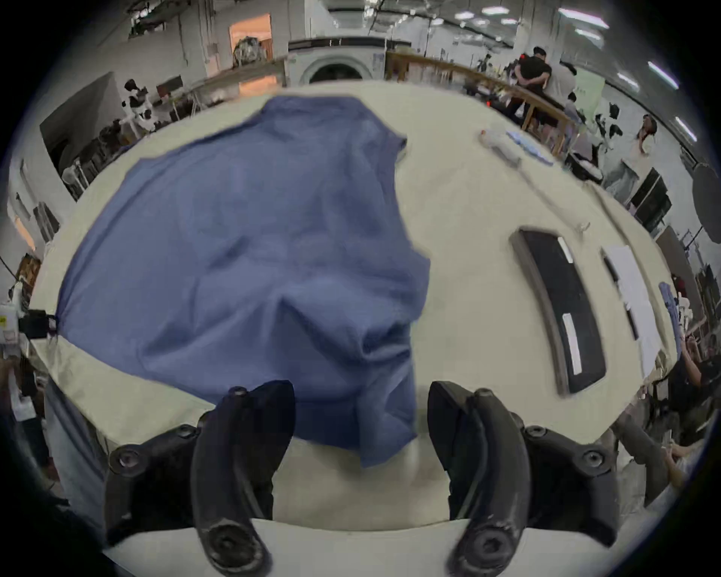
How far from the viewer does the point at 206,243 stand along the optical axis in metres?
0.175

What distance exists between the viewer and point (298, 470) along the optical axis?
0.316 feet

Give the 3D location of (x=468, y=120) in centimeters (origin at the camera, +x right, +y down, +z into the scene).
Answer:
(27.6, -42.8, 38.6)

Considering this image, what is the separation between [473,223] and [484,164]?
6.35 inches

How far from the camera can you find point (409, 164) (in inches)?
9.04

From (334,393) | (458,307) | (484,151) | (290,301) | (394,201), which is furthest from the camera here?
(484,151)

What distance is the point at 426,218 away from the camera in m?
0.184

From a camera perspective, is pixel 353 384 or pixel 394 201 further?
pixel 394 201

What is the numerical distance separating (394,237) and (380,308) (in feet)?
0.195

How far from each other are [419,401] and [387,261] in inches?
3.90

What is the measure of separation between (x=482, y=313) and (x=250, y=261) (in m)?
0.198

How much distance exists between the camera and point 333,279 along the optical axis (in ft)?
0.498

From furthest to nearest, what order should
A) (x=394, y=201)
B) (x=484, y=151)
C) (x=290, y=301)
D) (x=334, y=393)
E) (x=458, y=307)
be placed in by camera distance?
(x=484, y=151) > (x=394, y=201) > (x=290, y=301) > (x=458, y=307) > (x=334, y=393)

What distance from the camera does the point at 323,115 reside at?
28.5 centimetres

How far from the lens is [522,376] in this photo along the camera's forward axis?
0.381 feet

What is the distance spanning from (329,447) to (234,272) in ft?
0.526

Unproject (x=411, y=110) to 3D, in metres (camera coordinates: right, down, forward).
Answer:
(0.117, -0.412, 0.373)

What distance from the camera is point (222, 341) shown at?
0.549 feet

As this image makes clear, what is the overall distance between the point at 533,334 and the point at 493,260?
0.072 metres

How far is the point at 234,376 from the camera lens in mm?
158

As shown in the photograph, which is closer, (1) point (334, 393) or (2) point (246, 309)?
(1) point (334, 393)

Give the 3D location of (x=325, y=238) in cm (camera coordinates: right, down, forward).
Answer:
(-2.9, -4.2, 17.4)

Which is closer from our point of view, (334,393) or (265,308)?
(334,393)
